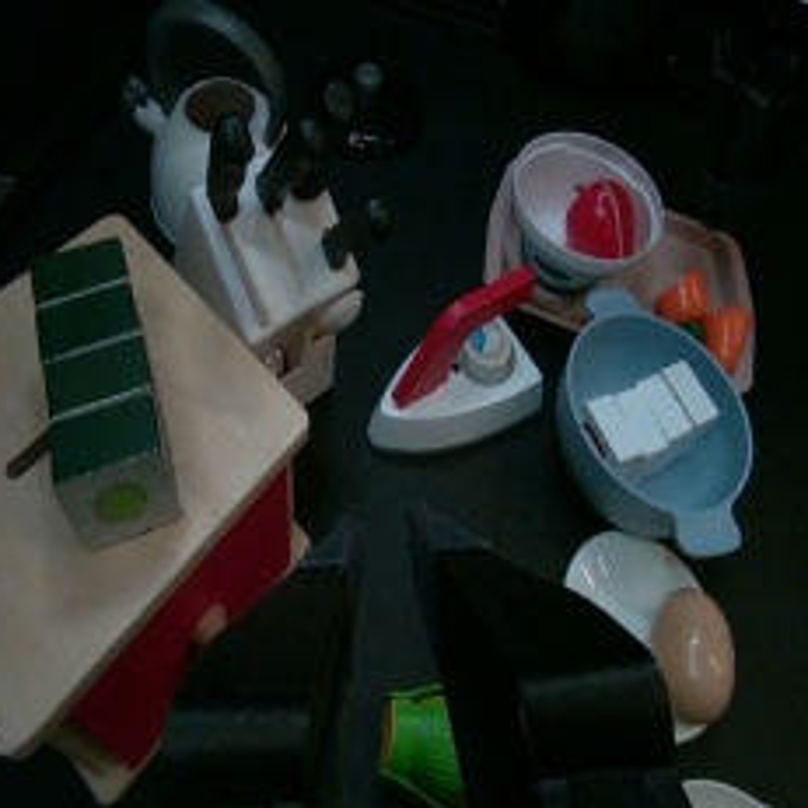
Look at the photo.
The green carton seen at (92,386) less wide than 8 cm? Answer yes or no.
Yes.
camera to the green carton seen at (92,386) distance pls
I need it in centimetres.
20.2 cm.
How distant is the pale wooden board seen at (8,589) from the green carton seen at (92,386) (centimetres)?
6.9 cm.
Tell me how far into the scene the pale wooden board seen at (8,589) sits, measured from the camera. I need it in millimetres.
210 mm.
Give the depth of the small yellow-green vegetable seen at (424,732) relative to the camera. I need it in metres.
0.263 m.
